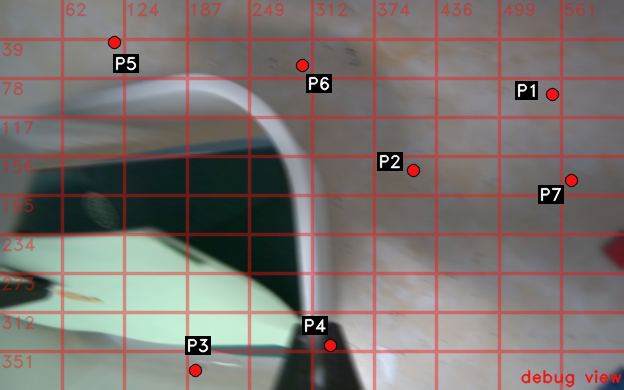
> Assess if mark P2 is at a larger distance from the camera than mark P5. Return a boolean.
false
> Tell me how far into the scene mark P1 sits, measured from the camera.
about 14.3 cm
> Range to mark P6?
about 17.0 cm
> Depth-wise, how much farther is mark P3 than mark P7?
about 3.8 cm
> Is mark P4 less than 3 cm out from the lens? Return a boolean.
false
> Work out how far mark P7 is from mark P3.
about 25.2 cm
